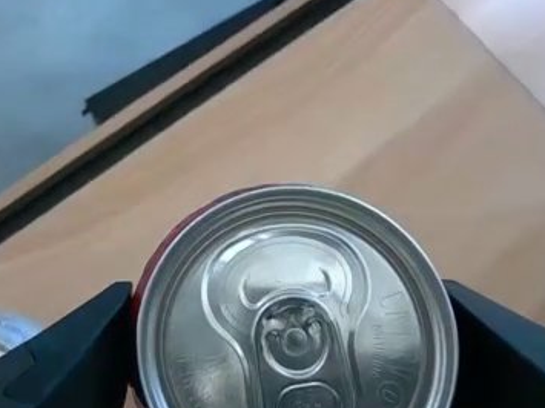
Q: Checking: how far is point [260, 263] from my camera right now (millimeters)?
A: 90
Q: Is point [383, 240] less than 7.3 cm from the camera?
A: Nope
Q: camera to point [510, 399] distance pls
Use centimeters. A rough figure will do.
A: 7
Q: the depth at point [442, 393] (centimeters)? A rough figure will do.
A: 9
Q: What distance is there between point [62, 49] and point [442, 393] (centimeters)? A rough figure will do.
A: 136
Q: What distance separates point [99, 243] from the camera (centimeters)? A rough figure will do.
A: 26
